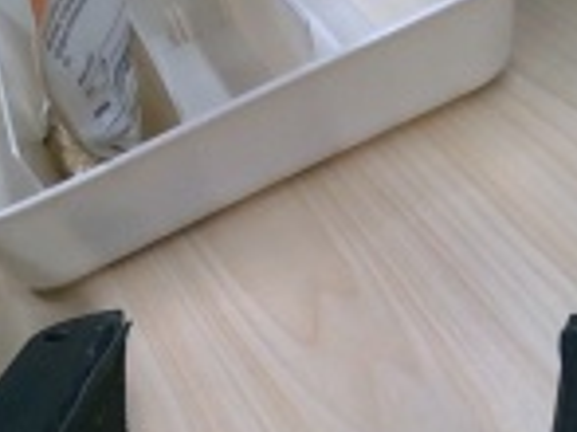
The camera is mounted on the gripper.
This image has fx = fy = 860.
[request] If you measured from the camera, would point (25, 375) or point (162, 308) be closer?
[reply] point (25, 375)
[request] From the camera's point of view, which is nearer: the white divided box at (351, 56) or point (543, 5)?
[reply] the white divided box at (351, 56)
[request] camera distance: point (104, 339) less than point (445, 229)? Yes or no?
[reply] yes
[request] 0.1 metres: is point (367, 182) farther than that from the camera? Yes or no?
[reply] yes
